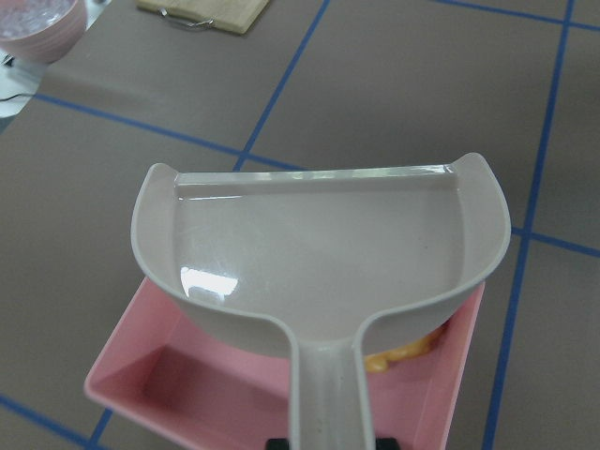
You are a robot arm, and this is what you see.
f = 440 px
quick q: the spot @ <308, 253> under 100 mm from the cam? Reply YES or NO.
NO
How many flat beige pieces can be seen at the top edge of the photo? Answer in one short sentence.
There is one flat beige piece at the top edge.
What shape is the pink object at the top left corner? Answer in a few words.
Rounded, like a bowl
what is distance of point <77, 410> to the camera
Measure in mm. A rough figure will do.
500
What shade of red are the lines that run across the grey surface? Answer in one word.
Blue
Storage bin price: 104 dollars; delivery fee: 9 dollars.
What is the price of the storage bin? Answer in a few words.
104 dollars
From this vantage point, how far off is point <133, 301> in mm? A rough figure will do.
445
